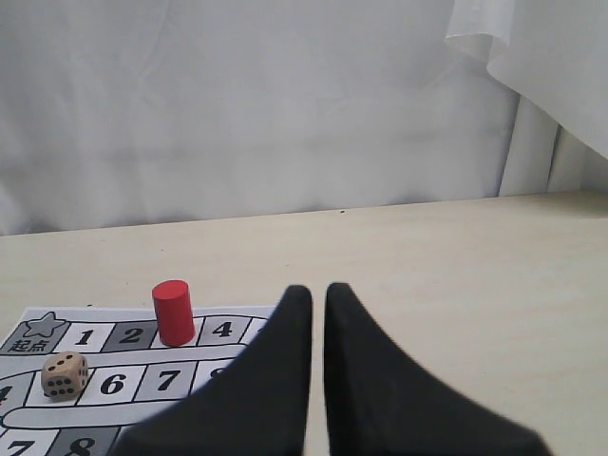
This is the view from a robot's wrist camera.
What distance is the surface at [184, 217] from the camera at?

It's 73.6 centimetres away.

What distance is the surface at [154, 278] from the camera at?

It's 57.8 centimetres away.

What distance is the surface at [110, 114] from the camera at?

It's 65.1 centimetres away.

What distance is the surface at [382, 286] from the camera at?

It's 54.9 centimetres away.

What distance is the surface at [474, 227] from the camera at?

It's 69.5 centimetres away.

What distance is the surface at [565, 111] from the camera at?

It's 69.6 centimetres away.

